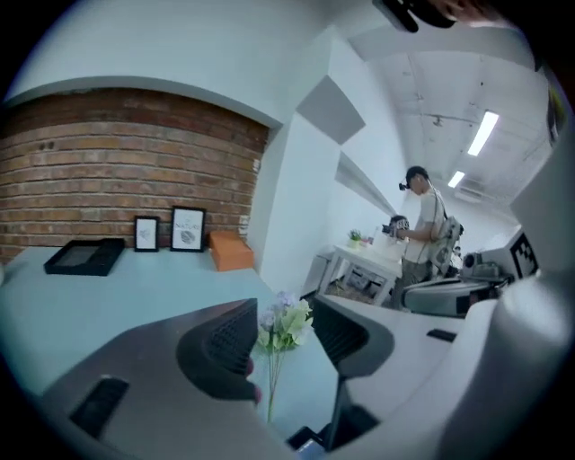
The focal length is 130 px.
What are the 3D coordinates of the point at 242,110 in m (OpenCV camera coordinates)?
(-0.195, -0.524, 0.452)

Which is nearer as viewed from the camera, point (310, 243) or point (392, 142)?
point (310, 243)

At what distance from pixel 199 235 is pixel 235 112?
2.075 feet

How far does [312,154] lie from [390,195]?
201.6 centimetres

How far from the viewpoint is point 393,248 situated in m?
1.055

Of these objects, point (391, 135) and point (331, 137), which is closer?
point (331, 137)

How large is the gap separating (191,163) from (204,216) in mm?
252

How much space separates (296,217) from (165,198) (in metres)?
0.635

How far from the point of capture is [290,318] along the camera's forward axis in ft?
0.791

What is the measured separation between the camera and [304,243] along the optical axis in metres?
0.817

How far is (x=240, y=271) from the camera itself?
51.4cm

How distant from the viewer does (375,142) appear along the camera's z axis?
108.6cm

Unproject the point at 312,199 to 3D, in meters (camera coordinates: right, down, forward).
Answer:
(0.140, -0.179, 0.737)

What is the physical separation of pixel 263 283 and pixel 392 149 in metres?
2.304

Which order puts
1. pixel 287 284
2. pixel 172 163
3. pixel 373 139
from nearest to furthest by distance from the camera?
pixel 172 163, pixel 287 284, pixel 373 139

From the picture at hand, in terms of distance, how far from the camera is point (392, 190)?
74.20 inches

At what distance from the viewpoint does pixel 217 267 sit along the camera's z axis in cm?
47.9

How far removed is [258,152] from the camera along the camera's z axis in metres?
0.672

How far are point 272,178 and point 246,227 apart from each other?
1.096 feet

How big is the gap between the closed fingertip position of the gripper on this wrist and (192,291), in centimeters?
39.6

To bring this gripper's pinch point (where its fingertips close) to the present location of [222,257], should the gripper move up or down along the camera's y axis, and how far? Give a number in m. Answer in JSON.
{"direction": "down", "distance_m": 0.046}

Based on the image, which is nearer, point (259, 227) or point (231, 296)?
point (231, 296)

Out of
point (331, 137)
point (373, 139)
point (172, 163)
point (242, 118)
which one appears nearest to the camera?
point (172, 163)

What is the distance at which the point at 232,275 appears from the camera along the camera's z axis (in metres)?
0.477

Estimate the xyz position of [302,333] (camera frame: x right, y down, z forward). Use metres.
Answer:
(0.034, 0.234, 0.261)

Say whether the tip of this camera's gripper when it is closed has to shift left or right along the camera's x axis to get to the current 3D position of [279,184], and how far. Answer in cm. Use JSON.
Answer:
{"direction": "left", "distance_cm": 4.1}

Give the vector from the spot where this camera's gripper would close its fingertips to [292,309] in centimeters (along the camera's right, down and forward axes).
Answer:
(0.3, 10.8, 14.2)
